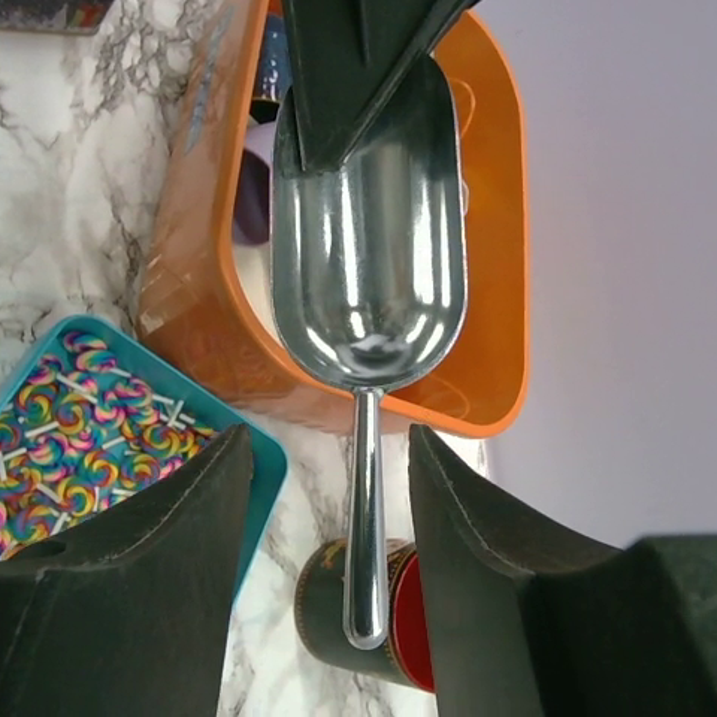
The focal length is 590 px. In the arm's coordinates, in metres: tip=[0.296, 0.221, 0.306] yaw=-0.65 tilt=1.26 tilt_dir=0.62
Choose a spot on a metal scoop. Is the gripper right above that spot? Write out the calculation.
Metal scoop: pixel (369, 292)
Where the gripper would land: (24, 490)
Error right in the picture ≈ 0.023 m
Error up in the picture ≈ 0.049 m
Picture right, in the arm's axes = (cos(yaw), sin(yaw)) = (cos(-0.65), sin(-0.65)) = (0.796, -0.605)
Picture up, in the arm's axes = (-sin(yaw), cos(yaw)) = (0.605, 0.796)
Move = error right · picture right + error up · picture up = 0.023 · (0.796, -0.605) + 0.049 · (0.605, 0.796) = (0.048, 0.025) m
Target = tip + move = (0.296, 0.221) + (0.048, 0.025) = (0.344, 0.246) m
Distance to move = √(0.048² + 0.025²) = 0.054 m
Lined up (within 0.02 m)? 0.054 ≥ 0.02, so no
